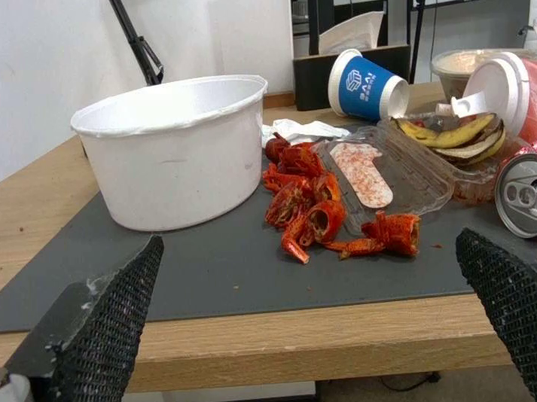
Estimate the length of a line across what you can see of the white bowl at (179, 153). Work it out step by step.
Real size ≈ 17.2 cm
Opposite edges: (93, 172), (260, 137)
Size in the image = √((260 - 93)² + (172 - 137)²) = 171 px
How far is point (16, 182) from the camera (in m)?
0.564
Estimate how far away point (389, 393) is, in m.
1.155
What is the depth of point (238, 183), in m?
0.386
